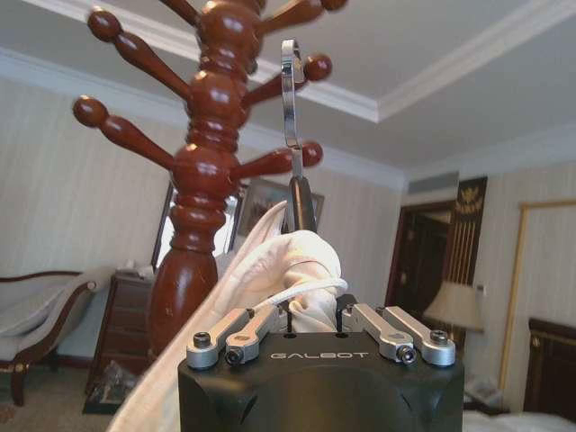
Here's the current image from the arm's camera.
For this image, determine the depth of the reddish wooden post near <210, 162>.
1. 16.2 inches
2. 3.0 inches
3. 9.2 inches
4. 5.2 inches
1. 16.2 inches
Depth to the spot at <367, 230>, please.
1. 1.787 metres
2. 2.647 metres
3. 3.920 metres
3. 3.920 metres
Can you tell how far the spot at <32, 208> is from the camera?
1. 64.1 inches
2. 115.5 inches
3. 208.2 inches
2. 115.5 inches
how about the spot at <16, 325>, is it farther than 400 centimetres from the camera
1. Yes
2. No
2. No
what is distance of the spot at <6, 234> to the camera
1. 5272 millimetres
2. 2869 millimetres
2. 2869 millimetres
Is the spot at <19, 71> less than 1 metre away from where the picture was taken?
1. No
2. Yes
1. No
